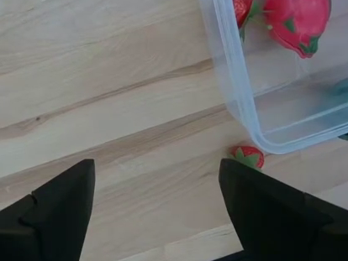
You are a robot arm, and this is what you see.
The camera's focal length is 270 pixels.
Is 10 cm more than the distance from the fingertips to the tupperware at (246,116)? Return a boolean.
false
